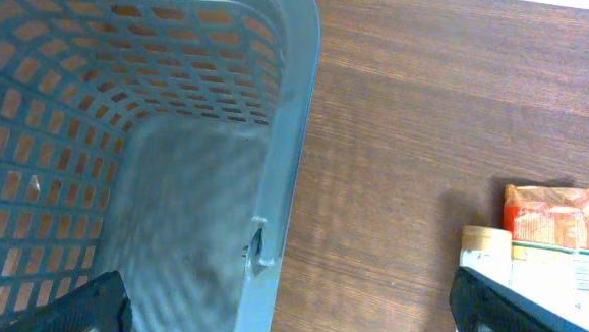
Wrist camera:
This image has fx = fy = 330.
Estimate the camera's range to the orange snack pack at (549, 216).
Options: 36 centimeters | 17 centimeters | 3 centimeters | 8 centimeters
36 centimeters
Estimate the camera's range to the grey basket at (281, 140).
Options: 25 centimeters | 9 centimeters | 15 centimeters
15 centimeters
Estimate the camera's range to the point at (5, 258).
Options: 29 centimeters | 14 centimeters
29 centimeters
